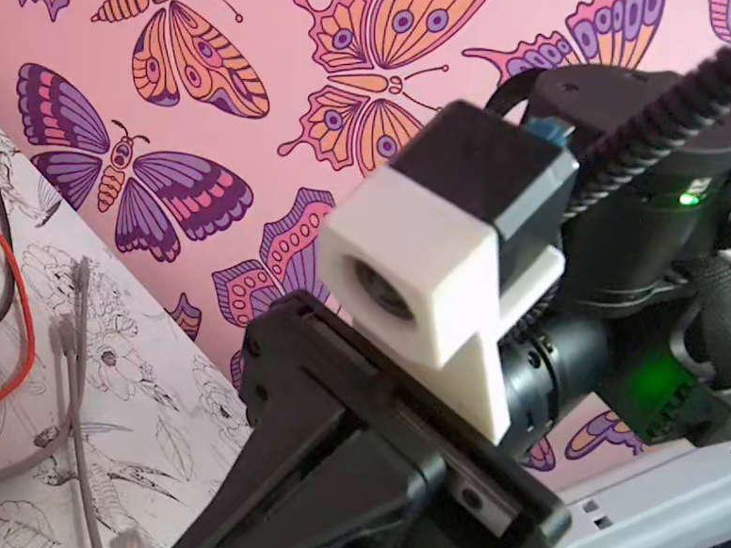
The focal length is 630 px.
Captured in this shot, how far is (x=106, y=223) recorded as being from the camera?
725 millimetres

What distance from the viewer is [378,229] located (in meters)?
0.143

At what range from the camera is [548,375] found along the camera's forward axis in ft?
0.854

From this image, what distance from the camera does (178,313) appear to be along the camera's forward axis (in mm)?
743

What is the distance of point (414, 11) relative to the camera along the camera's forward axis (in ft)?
2.255

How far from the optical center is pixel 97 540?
1.207 feet

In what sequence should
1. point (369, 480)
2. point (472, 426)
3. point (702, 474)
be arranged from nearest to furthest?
point (369, 480), point (472, 426), point (702, 474)

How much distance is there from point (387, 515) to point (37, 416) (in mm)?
313

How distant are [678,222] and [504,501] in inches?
3.77

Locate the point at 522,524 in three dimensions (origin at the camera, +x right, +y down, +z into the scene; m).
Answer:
(0.038, 0.062, 0.193)

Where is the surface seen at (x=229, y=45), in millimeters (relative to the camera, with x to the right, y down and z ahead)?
(-150, -238, 691)

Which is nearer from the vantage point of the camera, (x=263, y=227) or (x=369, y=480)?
(x=369, y=480)

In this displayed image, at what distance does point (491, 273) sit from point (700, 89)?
0.163 ft

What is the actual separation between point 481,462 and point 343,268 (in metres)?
0.076

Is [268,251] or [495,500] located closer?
[495,500]

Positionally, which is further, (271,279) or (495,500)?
(271,279)

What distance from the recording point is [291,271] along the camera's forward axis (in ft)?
2.397

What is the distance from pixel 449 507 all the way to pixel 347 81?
0.557 metres

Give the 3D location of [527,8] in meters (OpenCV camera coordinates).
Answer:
(0.142, -0.239, 0.688)

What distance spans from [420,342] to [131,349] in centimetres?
47.7

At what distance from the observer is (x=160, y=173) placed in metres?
0.714

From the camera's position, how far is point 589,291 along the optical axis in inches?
9.47

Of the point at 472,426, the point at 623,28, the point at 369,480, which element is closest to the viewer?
the point at 369,480
